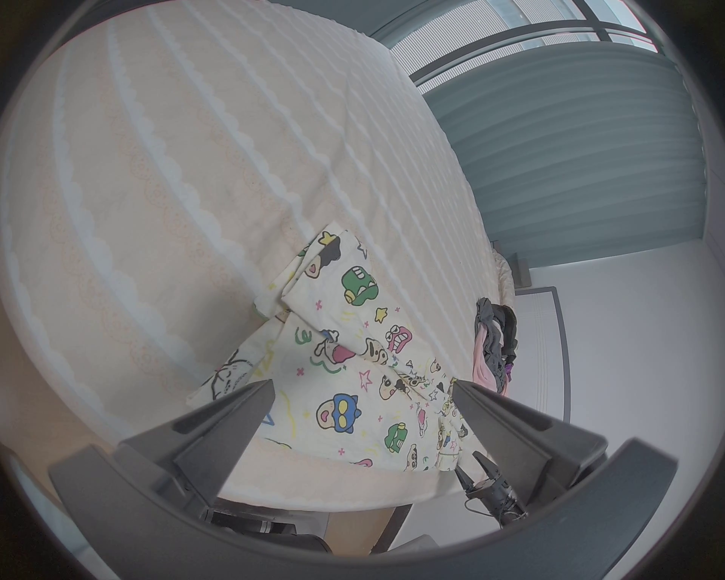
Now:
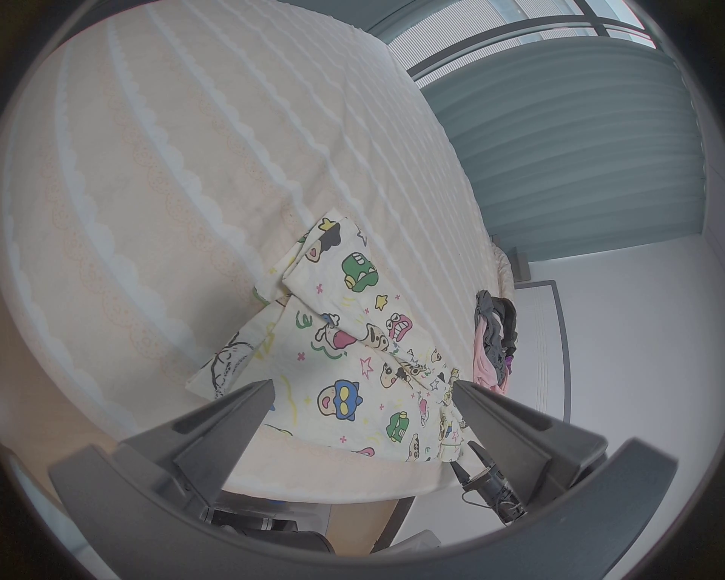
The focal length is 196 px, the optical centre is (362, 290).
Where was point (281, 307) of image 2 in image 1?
[280, 323]
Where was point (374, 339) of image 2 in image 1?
[373, 353]
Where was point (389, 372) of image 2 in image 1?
[388, 384]
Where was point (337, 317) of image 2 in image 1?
[336, 333]
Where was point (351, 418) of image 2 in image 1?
[350, 431]
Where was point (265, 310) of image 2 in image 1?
[264, 326]
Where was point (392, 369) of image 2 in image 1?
[391, 381]
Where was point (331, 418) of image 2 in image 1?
[330, 431]
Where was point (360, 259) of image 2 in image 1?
[360, 273]
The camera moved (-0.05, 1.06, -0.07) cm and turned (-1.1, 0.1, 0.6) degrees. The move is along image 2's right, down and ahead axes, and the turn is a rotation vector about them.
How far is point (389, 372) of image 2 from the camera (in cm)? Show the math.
Match in image 1: (388, 384)
Lens distortion: small
Without the rotation = (388, 384) rotated by (1.1, -0.1, -0.6) degrees = (388, 379)
Parallax in y = 379 − 372 = 7 px, too small to triangulate
Depth by eye ≈ 23.7 cm
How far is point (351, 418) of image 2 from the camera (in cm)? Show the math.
Match in image 1: (350, 431)
Lens distortion: too large to triangulate
Depth by eye ≈ 17.7 cm
